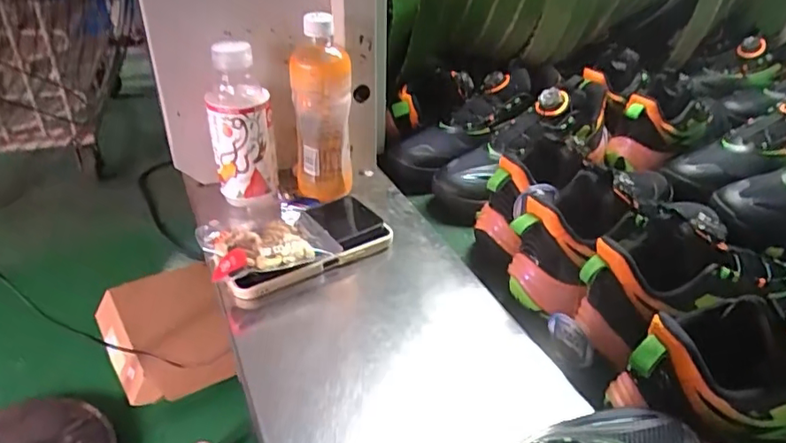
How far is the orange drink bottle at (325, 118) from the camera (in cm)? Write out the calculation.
Edge pixels: (317, 12), (325, 202)
Actual span ~ 21.2 cm
Span in the image = sqrt((325 - 317)**2 + (202 - 12)**2) = 190 px
Focal length ~ 570 px
Distance from the camera = focal length * actual span / span in the image = 570 * 21.2 / 190 = 63.6 cm
